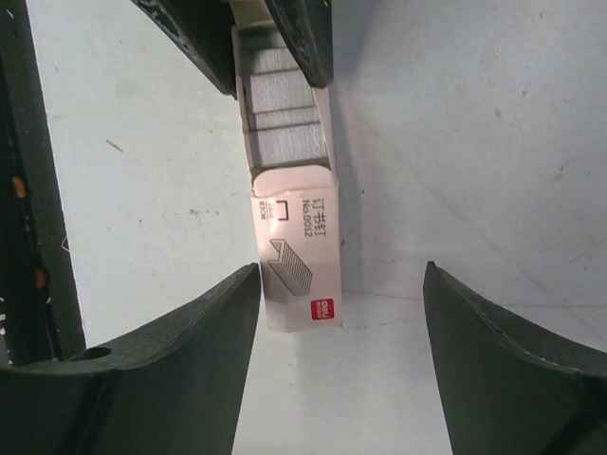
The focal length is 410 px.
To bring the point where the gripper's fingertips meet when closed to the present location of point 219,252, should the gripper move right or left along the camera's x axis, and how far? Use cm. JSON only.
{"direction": "left", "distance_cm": 4.8}

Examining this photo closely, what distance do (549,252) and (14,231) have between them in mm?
229

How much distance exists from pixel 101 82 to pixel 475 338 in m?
0.153

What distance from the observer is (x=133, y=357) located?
0.073 meters

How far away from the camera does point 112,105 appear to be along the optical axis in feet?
0.521

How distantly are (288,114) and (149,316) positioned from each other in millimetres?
110

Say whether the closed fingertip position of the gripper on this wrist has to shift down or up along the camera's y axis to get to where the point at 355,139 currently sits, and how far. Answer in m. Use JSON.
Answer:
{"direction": "up", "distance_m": 0.049}

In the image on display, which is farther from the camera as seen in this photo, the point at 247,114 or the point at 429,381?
the point at 429,381

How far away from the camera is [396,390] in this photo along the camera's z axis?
0.598ft

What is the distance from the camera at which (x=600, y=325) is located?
0.158 m

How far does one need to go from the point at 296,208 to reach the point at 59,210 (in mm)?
122

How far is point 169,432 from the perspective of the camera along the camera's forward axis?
0.075 meters

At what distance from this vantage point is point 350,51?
0.459 feet

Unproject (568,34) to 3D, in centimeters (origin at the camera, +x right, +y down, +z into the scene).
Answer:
(8.8, -6.5, 12.7)

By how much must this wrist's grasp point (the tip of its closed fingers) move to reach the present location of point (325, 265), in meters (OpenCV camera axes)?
(-0.006, -0.003, -0.004)

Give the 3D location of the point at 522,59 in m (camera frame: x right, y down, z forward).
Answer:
(0.074, -0.057, 0.132)

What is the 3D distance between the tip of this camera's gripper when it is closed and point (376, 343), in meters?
0.047

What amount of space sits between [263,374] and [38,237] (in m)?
0.123

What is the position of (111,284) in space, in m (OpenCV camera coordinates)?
(-0.082, 0.025, 0.185)

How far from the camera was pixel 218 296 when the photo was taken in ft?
0.370

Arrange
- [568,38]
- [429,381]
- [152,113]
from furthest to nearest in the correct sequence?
[429,381], [152,113], [568,38]

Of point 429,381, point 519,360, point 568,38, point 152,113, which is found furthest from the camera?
point 429,381

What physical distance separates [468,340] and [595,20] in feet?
0.379

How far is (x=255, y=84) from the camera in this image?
139 mm

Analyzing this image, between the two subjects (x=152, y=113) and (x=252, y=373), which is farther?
(x=252, y=373)

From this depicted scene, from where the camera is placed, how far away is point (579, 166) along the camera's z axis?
0.140 m

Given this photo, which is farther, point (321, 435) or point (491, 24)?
point (321, 435)
